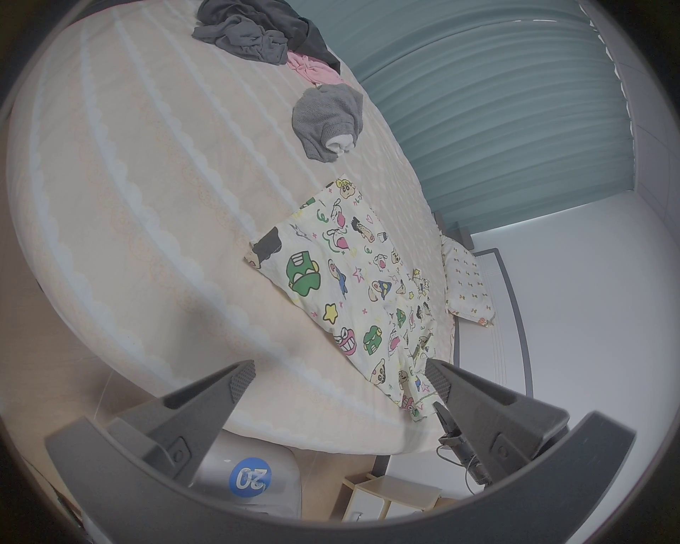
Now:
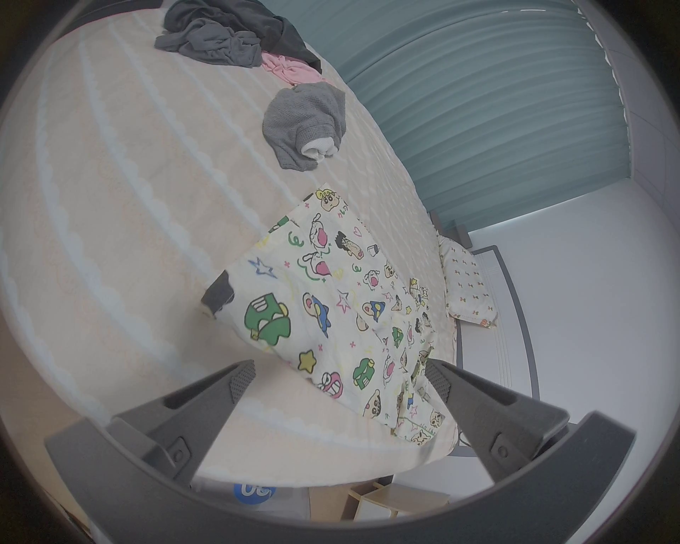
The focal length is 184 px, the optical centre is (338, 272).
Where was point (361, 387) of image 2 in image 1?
[370, 352]
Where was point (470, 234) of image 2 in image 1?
[472, 236]
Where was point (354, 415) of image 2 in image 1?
[362, 378]
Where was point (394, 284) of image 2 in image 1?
[399, 270]
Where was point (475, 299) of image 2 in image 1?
[474, 297]
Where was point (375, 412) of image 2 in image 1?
[380, 380]
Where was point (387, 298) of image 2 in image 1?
[393, 280]
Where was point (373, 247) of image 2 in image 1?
[382, 234]
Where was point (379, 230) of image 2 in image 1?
[387, 221]
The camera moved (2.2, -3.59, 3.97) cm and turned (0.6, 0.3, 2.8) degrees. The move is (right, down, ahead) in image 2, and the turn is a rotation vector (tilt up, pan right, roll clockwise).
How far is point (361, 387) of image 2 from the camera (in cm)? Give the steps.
Match in image 1: (370, 352)
Lens distortion: too large to triangulate
Estimated depth ≈ 23.7 cm
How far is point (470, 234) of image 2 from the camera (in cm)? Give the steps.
Match in image 1: (472, 236)
Lens distortion: too large to triangulate
Estimated depth ≈ 156.2 cm
